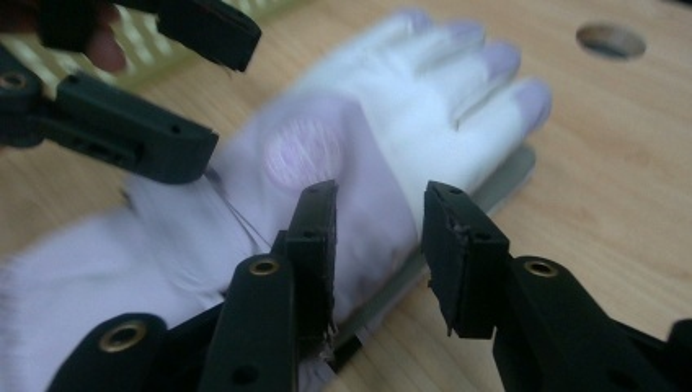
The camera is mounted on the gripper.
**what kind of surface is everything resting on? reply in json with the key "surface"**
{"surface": "light wood-look tabletop"}

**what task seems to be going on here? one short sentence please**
it looks like two grippers are being used to handle a white and lavender glove on a table.

**what depth is the spot at [498, 214] at
Measure in mm.**
~196 mm

**Say which is nearer to the lens: the spot at [655, 33] or the spot at [283, 131].**
the spot at [283, 131]

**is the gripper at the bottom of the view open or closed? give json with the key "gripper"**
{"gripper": "open"}

**does the spot at [426, 80] sit closer to the lens than the spot at [80, 85] does
Return a boolean.**
false

